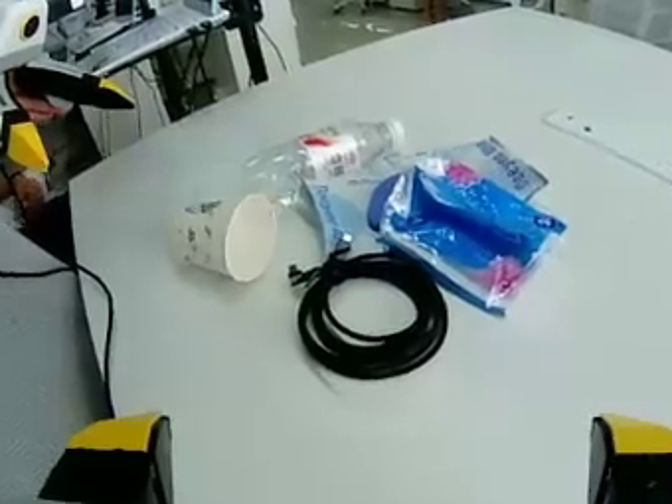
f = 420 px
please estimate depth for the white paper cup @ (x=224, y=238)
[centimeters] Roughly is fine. Around 31cm
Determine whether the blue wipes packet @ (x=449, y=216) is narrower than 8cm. No
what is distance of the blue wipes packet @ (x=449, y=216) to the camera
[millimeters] Around 337mm
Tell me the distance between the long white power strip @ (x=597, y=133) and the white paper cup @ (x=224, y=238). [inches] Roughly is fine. Around 18in
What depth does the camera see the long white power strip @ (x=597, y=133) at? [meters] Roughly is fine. Around 0.47m
